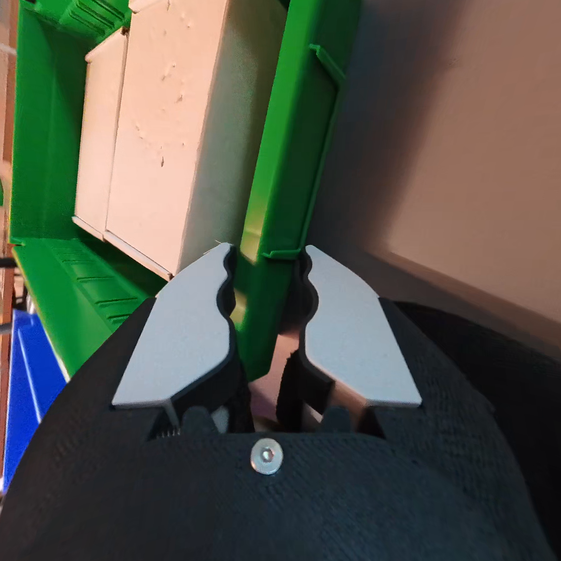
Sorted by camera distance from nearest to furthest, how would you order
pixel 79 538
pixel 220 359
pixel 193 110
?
pixel 79 538, pixel 220 359, pixel 193 110

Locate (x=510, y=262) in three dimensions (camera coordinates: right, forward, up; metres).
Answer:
(0.082, 0.101, 0.007)

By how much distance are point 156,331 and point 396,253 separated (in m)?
0.104

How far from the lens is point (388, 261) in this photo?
12.8 centimetres

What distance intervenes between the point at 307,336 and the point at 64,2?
0.309m

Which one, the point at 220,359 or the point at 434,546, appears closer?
the point at 434,546

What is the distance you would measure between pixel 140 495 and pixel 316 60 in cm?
13.2

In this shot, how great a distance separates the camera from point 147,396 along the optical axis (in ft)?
0.208

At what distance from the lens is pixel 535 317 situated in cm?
9.7

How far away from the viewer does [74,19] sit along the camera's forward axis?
207mm

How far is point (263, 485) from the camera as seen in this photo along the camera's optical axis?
0.047 metres

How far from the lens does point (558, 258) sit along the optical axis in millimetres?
93

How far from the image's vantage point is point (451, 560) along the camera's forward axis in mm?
41

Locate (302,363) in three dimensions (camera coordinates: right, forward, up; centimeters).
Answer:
(0.5, 7.3, -2.1)

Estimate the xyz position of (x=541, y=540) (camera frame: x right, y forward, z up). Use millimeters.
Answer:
(41, 46, -41)

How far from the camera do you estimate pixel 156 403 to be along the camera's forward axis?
6.2cm

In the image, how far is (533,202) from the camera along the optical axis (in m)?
0.096

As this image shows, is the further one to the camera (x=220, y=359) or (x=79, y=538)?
(x=220, y=359)

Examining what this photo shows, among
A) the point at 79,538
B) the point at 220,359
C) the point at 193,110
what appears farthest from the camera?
the point at 193,110

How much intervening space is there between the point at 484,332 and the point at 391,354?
5.0cm

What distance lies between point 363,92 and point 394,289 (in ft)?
0.322

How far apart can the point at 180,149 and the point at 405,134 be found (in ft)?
0.362
